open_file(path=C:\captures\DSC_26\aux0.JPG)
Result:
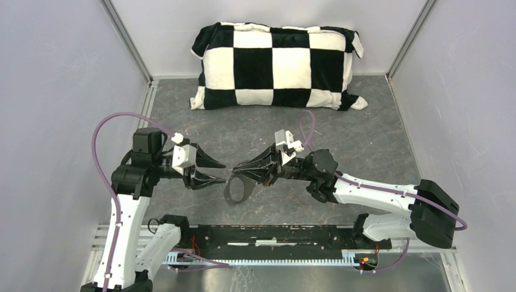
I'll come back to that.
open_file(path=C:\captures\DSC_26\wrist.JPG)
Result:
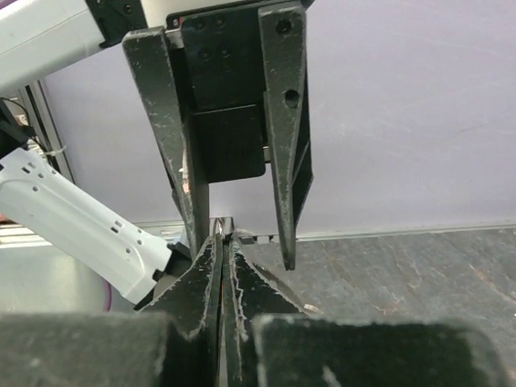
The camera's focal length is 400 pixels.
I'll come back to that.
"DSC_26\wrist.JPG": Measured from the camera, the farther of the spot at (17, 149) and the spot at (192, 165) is the spot at (17, 149).
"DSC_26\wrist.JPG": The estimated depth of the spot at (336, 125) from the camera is 67.4 centimetres.
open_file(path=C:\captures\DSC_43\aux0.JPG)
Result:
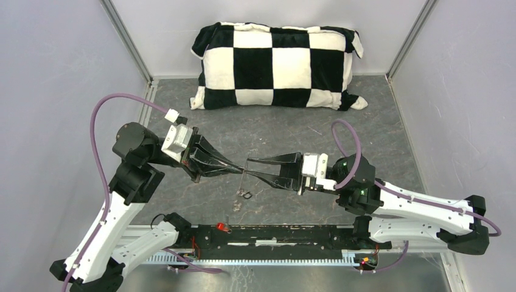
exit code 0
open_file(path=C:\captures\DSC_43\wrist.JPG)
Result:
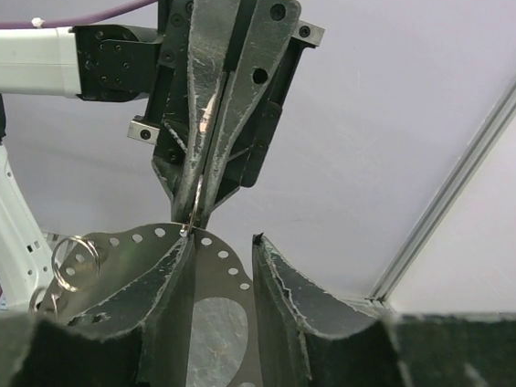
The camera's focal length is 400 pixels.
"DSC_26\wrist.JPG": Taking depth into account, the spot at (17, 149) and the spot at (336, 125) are 48.0 centimetres apart.
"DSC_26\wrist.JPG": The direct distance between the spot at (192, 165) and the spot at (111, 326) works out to 16.5 centimetres.
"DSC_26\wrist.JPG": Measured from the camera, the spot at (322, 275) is 61.0 centimetres away.
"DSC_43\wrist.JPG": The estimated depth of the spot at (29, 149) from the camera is 65.5 centimetres.
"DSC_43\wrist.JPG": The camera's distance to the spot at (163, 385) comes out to 7.2 centimetres.
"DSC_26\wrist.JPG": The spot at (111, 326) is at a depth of 3.2 centimetres.
